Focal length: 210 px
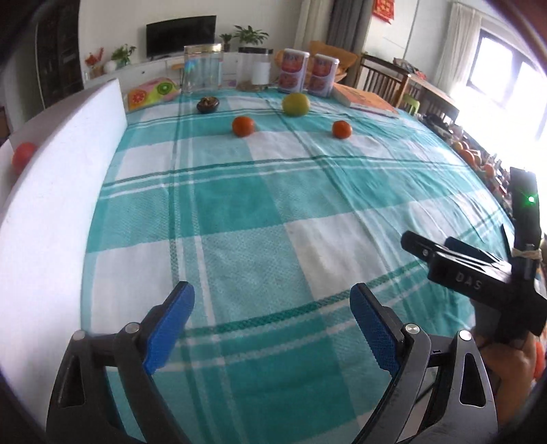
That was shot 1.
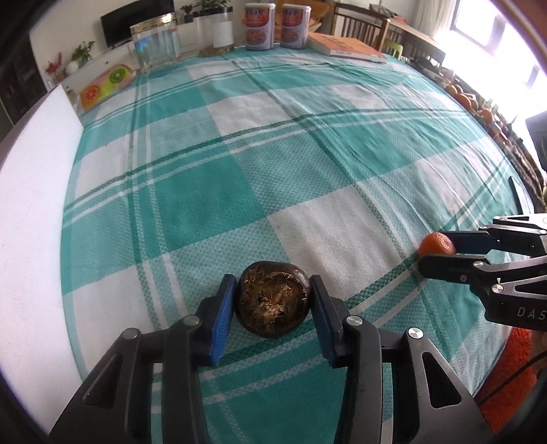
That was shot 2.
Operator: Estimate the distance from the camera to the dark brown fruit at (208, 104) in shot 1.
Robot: about 31.8 centimeters
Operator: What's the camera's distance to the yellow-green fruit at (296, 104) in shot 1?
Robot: about 33.4 centimeters
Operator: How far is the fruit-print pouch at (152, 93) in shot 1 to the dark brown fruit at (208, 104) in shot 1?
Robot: about 15.7 centimeters
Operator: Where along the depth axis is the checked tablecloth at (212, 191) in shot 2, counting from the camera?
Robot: about 15.9 centimeters
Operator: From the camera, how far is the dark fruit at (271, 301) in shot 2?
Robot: about 10.0 centimeters
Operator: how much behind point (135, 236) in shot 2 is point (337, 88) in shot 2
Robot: about 12.1 centimeters
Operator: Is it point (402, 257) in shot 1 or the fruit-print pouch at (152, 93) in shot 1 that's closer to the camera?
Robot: point (402, 257) in shot 1
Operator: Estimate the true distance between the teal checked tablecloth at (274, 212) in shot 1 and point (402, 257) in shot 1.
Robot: about 14.1 centimeters
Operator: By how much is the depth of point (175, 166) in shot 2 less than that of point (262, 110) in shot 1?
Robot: 18.8 centimeters
